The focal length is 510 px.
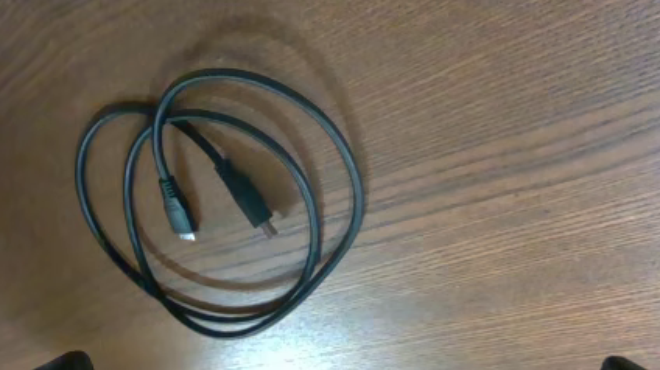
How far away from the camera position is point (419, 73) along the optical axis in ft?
0.774

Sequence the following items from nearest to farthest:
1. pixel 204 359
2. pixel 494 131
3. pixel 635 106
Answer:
1. pixel 635 106
2. pixel 494 131
3. pixel 204 359

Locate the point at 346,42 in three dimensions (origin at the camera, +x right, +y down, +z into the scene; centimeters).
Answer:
(0.8, -6.7, 24.3)

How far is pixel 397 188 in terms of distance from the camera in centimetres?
26.3

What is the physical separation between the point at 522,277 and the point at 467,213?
0.045 m

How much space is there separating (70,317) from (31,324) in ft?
0.178

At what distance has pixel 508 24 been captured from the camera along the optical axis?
21.4 centimetres

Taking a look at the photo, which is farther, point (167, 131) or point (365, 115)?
point (167, 131)

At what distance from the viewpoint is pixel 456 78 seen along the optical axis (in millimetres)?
231

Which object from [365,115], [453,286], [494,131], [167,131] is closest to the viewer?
[494,131]

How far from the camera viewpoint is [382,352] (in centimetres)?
31.3

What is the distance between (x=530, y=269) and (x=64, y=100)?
293 millimetres

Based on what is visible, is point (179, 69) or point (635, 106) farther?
point (179, 69)

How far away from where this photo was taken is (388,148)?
0.841ft

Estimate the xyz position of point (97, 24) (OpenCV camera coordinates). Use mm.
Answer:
(-130, -90, 290)

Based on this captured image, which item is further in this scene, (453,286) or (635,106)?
(453,286)

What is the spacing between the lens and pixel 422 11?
0.224 metres

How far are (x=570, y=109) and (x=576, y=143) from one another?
0.053 feet

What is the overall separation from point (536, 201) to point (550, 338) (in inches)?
3.24

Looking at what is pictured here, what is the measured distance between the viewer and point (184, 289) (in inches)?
13.94

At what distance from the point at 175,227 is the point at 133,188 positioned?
0.042 m

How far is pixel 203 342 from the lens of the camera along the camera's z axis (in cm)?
37.1

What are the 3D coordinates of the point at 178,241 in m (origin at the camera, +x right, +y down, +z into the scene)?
(-0.100, 0.038, 0.337)
